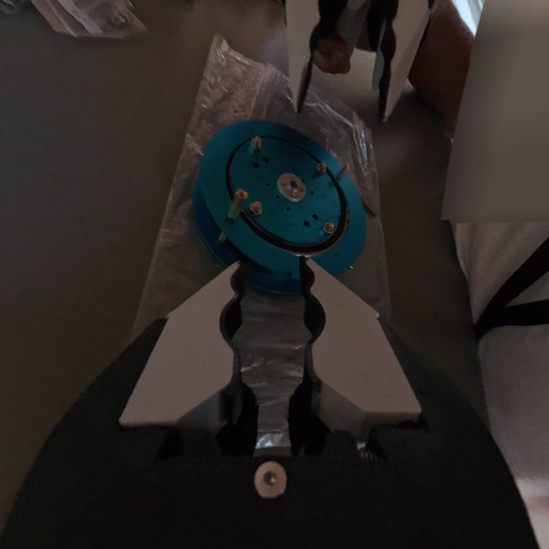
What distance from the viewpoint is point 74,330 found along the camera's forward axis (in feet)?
0.42

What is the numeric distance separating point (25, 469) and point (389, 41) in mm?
286

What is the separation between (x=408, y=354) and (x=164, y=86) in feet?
0.77

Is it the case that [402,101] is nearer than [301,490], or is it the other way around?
[301,490]

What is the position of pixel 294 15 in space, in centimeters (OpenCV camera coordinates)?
(1.3, -16.0, 17.9)

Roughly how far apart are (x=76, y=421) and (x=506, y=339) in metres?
0.29

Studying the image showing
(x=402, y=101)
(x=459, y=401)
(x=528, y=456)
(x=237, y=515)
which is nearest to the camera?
(x=237, y=515)

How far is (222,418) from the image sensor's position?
70 mm

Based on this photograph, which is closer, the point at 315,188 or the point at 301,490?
the point at 301,490

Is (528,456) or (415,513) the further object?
(528,456)

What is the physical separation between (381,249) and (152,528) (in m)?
0.24

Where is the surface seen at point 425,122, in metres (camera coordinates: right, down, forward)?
(0.203, -0.203, 0.379)

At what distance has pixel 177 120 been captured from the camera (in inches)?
7.85

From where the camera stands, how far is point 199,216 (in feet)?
0.55

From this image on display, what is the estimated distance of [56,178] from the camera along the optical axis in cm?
15.0

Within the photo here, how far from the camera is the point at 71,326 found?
0.416ft

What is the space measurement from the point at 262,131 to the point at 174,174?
0.07 metres

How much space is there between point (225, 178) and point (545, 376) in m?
0.26

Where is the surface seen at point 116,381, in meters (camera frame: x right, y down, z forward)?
(-0.041, 0.028, 0.071)

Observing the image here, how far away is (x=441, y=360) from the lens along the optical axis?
22.1 centimetres

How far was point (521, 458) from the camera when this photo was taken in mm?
196

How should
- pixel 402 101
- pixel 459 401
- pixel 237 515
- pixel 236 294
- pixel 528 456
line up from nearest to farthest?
pixel 237 515
pixel 459 401
pixel 236 294
pixel 528 456
pixel 402 101

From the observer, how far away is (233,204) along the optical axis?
0.494 feet
